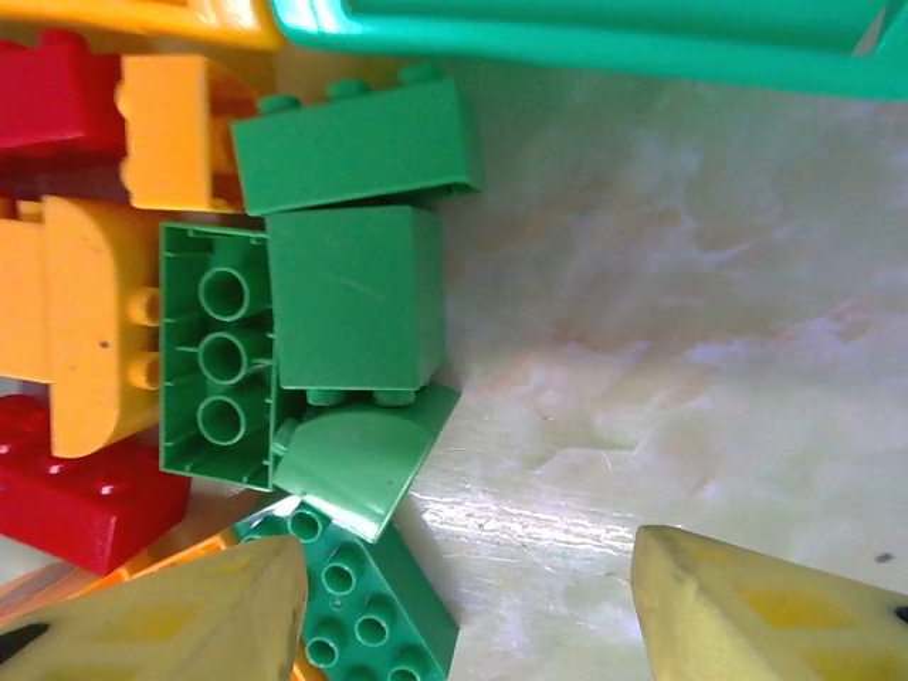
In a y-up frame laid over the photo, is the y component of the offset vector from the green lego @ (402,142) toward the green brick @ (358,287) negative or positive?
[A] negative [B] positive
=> A
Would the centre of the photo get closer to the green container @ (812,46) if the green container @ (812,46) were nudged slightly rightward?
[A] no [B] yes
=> A
